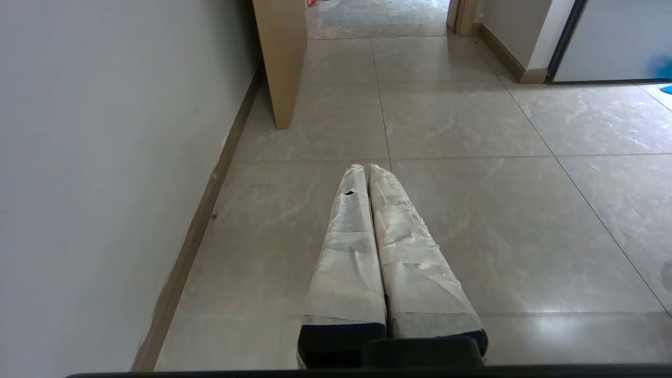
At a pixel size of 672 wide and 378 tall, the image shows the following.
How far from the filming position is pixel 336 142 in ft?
4.406

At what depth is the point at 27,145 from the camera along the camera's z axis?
1.563 feet

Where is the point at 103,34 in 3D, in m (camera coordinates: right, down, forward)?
(-0.428, -0.298, 0.625)

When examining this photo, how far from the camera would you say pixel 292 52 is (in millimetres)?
1523

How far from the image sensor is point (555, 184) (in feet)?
3.708

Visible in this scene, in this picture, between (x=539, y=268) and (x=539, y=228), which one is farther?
(x=539, y=228)

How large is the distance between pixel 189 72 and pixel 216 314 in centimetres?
67.2

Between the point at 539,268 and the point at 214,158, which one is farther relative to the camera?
the point at 214,158

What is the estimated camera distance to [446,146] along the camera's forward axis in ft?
4.257

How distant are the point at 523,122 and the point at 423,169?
1.793ft

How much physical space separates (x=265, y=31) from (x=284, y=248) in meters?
0.716

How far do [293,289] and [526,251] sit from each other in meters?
0.648

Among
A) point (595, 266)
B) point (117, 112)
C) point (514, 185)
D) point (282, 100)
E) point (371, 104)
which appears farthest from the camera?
point (371, 104)

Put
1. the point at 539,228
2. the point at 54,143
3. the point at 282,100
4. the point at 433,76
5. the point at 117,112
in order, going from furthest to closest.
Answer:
the point at 433,76
the point at 282,100
the point at 539,228
the point at 117,112
the point at 54,143

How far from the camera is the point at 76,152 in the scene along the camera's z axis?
0.564 meters

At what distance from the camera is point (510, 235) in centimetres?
98.5

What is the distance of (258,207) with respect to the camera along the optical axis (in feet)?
3.603

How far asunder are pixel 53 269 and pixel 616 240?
4.277 ft

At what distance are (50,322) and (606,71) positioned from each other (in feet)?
6.896

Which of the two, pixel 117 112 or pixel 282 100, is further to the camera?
pixel 282 100

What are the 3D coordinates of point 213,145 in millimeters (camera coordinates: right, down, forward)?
(-409, -168, 1146)

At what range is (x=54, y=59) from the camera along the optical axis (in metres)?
0.522

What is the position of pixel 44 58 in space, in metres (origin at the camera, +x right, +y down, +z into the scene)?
(-0.431, -0.205, 0.503)
